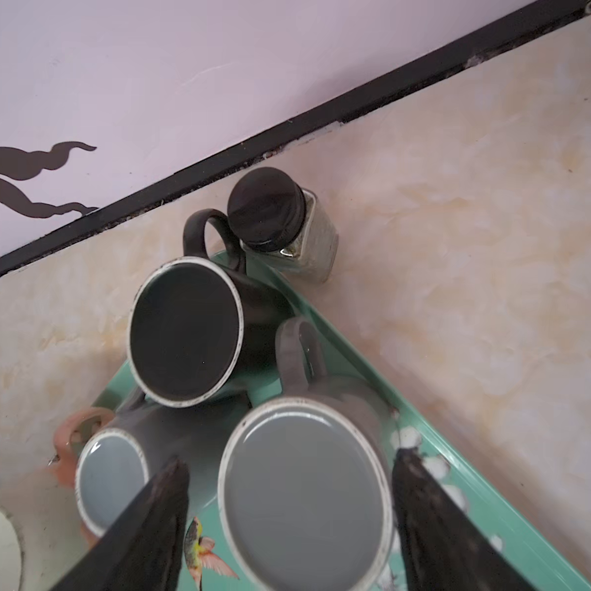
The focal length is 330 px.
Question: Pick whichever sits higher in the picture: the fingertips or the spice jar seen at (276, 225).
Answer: the spice jar seen at (276, 225)

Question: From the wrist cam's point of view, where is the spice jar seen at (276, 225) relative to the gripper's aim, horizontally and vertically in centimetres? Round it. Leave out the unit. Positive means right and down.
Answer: (0, -3)

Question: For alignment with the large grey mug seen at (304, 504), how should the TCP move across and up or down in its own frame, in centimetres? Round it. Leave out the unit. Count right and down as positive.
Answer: (1, 5)

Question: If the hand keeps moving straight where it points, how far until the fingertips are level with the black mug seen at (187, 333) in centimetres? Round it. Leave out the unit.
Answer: 10

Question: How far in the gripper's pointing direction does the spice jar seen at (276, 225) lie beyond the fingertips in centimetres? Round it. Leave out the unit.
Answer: 11

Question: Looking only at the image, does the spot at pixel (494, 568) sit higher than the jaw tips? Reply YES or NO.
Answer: NO

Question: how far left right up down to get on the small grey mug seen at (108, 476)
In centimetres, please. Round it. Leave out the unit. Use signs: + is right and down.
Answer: (-10, 9)

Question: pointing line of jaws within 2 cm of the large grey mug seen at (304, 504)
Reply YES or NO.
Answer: NO

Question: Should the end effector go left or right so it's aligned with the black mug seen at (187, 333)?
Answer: left

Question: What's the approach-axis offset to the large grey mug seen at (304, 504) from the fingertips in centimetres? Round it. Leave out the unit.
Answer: 2

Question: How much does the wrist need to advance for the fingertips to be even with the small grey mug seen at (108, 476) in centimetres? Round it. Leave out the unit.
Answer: 6

